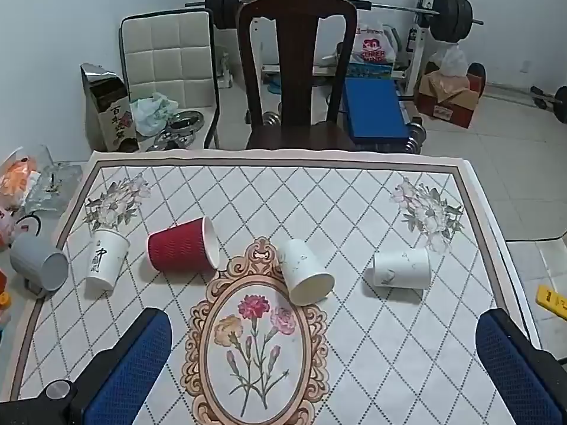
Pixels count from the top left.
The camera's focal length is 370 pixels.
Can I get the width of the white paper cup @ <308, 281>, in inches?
2 inches

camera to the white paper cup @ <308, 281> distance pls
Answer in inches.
20 inches

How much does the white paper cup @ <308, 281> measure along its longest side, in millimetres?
103 millimetres

